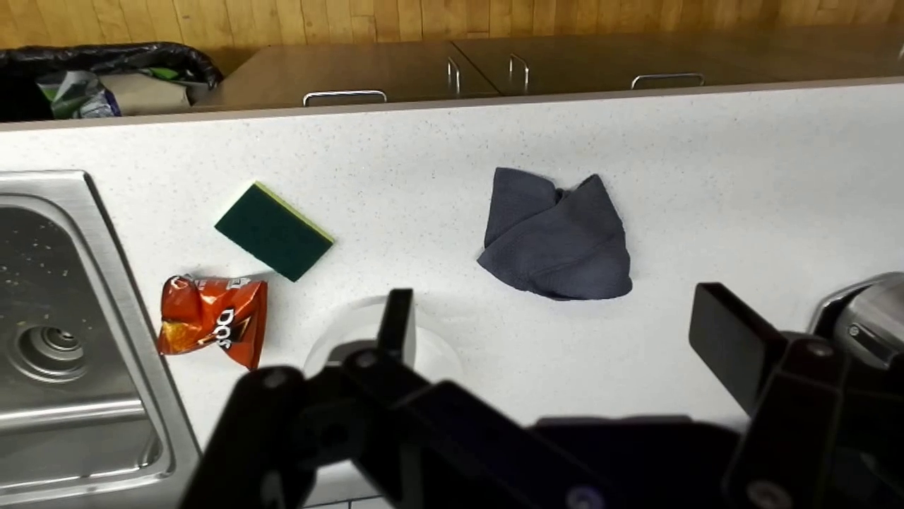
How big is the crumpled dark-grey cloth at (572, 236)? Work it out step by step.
Real span ≈ 17.1 cm
Opposite edges: (485, 230), (625, 240)
Apparent span = √((625 − 485)² + (240 − 230)²) = 140 px
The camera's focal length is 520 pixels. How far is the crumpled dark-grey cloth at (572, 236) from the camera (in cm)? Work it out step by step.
Depth = focal length × real span / apparent span = 520 × 17.1 / 140 = 63.5 cm
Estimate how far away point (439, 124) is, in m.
0.563
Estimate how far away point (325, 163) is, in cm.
56.7
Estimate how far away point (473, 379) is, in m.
0.759
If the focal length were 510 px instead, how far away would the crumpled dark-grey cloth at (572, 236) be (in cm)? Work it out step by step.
Depth = focal length × real span / apparent span = 510 × 17.1 / 140 = 62.3 cm
